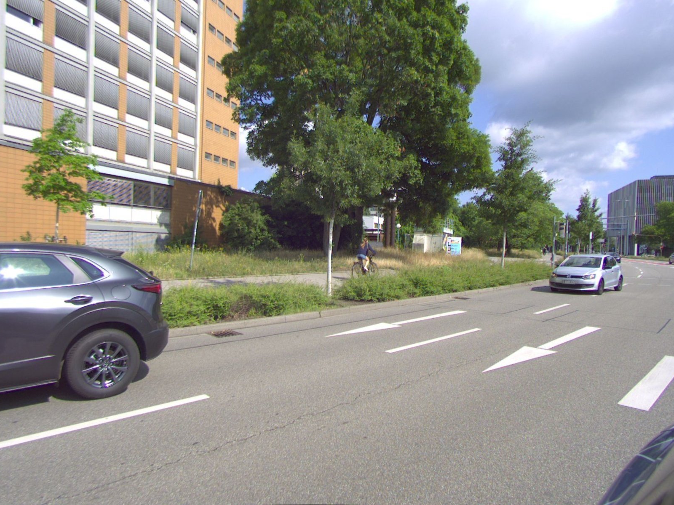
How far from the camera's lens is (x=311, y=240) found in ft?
124

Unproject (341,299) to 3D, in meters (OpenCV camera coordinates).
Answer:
(0.12, 1.23, 11.40)

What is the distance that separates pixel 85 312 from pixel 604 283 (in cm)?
1699

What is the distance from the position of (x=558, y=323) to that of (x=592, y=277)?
7795mm

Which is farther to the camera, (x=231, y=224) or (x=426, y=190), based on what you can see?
(x=231, y=224)

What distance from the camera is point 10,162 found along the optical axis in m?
17.1

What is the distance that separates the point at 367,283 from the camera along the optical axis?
39.2 ft

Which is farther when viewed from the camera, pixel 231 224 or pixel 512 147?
pixel 231 224

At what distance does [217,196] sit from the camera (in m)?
29.6

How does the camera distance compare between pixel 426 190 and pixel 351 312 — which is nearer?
pixel 351 312

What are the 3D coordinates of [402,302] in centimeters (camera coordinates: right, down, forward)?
(181, 134, 1174)

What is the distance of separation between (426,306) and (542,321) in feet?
9.28

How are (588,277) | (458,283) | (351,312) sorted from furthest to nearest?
1. (588,277)
2. (458,283)
3. (351,312)

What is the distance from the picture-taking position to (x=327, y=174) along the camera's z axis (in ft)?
31.5

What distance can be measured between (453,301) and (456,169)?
15.5 m

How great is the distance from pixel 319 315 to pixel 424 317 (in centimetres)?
234

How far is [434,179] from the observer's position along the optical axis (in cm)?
2514

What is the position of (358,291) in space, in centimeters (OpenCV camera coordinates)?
(58, 103, 1163)

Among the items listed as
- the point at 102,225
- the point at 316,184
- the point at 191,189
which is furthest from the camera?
the point at 191,189

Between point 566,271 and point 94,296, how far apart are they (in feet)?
52.9

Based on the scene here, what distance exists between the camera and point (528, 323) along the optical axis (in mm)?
8945

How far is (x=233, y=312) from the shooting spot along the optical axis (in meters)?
8.40

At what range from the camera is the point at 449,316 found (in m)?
9.70
